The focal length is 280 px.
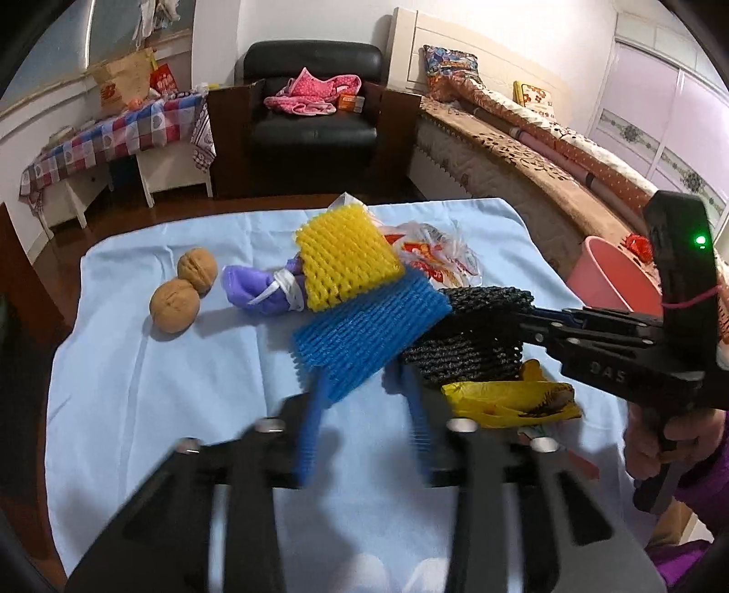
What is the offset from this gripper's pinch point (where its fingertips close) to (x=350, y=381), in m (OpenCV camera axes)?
(-0.009, 0.012, 0.026)

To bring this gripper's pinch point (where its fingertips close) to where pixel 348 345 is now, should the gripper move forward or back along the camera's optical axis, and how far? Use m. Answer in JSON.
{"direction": "forward", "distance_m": 0.030}

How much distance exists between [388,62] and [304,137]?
873mm

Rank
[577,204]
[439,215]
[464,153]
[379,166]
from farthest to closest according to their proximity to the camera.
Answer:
[379,166]
[464,153]
[577,204]
[439,215]

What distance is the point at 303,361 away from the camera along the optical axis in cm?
17.0

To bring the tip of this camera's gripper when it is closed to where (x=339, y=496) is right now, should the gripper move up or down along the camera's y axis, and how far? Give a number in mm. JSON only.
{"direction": "down", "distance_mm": 68}

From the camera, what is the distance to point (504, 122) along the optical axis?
0.912 metres

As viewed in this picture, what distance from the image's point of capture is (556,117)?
5.401 ft

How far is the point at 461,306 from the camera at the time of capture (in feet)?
0.547

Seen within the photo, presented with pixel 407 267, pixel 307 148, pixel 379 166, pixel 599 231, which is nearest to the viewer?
pixel 407 267

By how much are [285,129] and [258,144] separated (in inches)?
5.09

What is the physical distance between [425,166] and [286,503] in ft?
4.122

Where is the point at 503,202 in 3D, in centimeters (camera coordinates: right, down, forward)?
(18.3, -13.1, 32.6)

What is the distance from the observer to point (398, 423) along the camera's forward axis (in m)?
0.155

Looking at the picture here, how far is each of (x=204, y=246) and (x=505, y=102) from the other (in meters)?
1.302

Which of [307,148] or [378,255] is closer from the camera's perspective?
[378,255]

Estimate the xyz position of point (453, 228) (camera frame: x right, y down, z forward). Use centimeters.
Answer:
(9.6, -7.8, 28.9)

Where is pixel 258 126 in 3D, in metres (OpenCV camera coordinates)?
(-0.445, -0.724, 0.940)

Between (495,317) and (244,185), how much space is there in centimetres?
125.2

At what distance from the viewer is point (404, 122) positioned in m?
1.053

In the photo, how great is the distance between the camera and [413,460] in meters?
0.140

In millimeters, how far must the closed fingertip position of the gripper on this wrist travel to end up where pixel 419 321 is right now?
46

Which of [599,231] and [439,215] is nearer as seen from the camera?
[439,215]

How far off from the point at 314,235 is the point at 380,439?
13.6 centimetres

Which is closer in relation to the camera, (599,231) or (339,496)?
(339,496)

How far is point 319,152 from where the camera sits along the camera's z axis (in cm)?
106.1

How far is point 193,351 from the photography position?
0.161 metres
